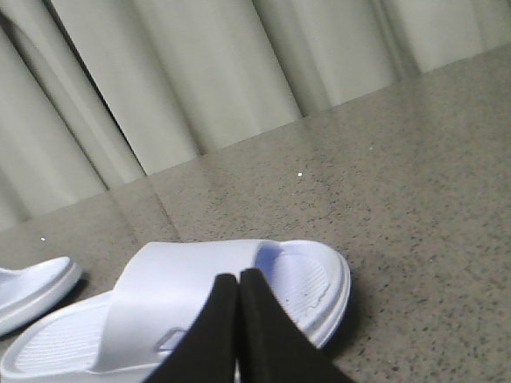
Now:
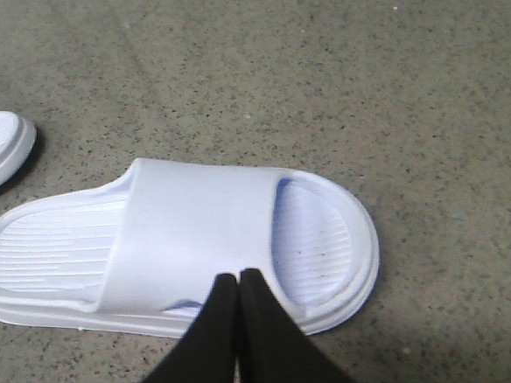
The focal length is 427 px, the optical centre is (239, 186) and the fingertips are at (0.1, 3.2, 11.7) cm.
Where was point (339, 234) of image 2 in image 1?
[318, 276]
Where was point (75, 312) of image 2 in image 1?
[81, 378]
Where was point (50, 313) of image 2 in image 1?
out of view
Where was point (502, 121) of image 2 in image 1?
[463, 193]
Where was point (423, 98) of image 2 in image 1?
[396, 192]
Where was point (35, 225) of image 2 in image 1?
[63, 326]
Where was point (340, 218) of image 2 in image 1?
[319, 263]
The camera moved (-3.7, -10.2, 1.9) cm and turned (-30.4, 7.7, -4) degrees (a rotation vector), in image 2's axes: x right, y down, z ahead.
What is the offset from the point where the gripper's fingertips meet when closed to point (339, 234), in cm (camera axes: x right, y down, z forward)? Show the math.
Match in image 1: (318, 276)
Lens distortion: small
Without the rotation = (318, 276) rotated by (30.4, -7.7, 4) degrees = (262, 47)
Parallax in y = 47 - 234 = -187 px
Pixels from centre = 47 - 186 = -139 px
Depth = (focal length * move down - pixels from centre * move ahead) / parallax = (427 * (-10.2) - (-139) * 1.9) / (-187) = (-4355.4 - (-264.1)) / (-187) = -4091.3 / (-187) = 21.9 cm
Right of the camera = (x - centre x) * depth / focal length = (339 - 239) * 21.9 / 427 = 5.1 cm
Down from the camera = (y - centre y) * depth / focal length = (234 - 186) * 21.9 / 427 = 2.5 cm
Offset = (right, down, depth) - fingertips = (5.1, 2.5, 21.9) - (0.1, 3.2, 11.7) = (5.0, -0.7, 10.2) cm
Between the fingers? no
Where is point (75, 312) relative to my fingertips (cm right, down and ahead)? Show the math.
Match in image 1: (81, 378)
Lens distortion: small
Without the rotation = (81, 378) rotated by (30.4, -7.7, 4) degrees = (22, 130)
Parallax in y = 130 - 312 = -182 px
Pixels from centre = 130 - 186 = -56 px
Depth = (focal length * move down - pixels from centre * move ahead) / parallax = (427 * (-10.2) - (-56) * 1.9) / (-182) = (-4355.4 - (-106.4)) / (-182) = -4249 / (-182) = 23.3 cm
Right of the camera = (x - centre x) * depth / focal length = (75 - 239) * 23.3 / 427 = -8.9 cm
Down from the camera = (y - centre y) * depth / focal length = (312 - 186) * 23.3 / 427 = 6.9 cm
Offset = (right, down, depth) - fingertips = (-8.9, 6.9, 23.3) - (0.1, 3.2, 11.7) = (-9.0, 3.7, 11.6) cm
Between the fingers? no
